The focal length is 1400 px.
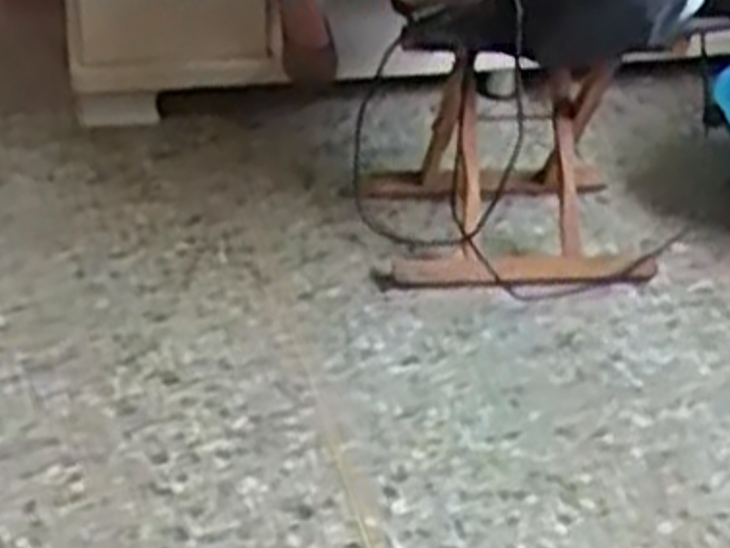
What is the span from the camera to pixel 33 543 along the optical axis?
1.26m

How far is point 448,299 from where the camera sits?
1598 mm

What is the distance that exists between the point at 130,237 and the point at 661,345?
62.0cm

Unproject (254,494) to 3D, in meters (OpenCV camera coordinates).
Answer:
(-0.104, 0.208, 1.327)

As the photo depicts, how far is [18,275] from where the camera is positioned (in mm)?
1607

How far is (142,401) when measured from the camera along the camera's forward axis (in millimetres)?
1415

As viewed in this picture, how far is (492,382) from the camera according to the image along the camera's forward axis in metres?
1.47

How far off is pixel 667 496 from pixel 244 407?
0.43m

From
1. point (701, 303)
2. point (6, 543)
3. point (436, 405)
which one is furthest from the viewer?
point (701, 303)

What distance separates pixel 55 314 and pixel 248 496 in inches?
15.05

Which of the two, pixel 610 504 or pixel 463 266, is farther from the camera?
pixel 463 266

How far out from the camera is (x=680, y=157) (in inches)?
67.02

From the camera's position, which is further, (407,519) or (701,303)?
(701,303)

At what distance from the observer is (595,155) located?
190.1 cm

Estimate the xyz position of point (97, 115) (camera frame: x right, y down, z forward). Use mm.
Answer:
(-349, -207, 1817)

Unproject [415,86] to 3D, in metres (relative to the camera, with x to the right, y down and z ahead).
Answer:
(0.071, -0.265, 1.963)

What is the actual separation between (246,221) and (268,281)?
127 mm

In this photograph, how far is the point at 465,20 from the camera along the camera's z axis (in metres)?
1.51

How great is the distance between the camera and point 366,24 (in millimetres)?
1967

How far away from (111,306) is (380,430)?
1.282 ft

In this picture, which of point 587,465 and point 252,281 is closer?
point 587,465

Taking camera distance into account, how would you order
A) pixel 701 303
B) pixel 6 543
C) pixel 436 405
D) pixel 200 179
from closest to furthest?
pixel 6 543, pixel 436 405, pixel 701 303, pixel 200 179

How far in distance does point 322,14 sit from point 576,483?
0.85 metres
